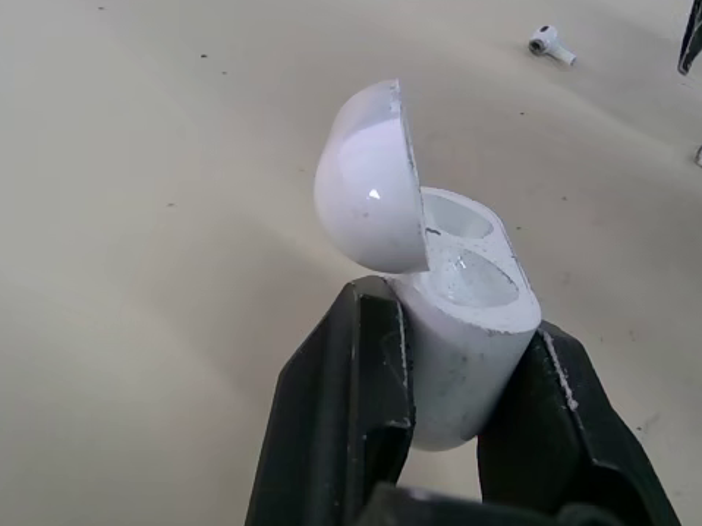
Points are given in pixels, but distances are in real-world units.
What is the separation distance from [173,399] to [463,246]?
6.6cm

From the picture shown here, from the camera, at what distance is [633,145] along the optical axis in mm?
250

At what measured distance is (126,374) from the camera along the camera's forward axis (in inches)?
4.56

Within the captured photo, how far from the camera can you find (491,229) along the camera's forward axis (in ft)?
0.304

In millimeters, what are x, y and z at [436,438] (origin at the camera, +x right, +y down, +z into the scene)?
(12, 25, 79)

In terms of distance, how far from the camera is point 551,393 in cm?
6.6

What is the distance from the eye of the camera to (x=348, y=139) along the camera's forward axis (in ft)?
0.223

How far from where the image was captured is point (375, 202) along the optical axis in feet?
0.215

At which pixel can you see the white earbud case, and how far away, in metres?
[457, 328], 0.070 metres

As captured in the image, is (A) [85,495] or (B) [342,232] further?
(A) [85,495]

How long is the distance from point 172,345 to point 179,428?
20mm

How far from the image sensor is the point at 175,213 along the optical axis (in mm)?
150

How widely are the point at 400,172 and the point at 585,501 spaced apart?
4.2cm

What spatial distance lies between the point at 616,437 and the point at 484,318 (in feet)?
0.067

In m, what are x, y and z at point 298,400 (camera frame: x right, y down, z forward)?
(-0.006, 0.016, 0.065)

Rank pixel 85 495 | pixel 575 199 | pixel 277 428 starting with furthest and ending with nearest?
pixel 575 199, pixel 85 495, pixel 277 428

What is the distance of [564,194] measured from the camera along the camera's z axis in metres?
0.208
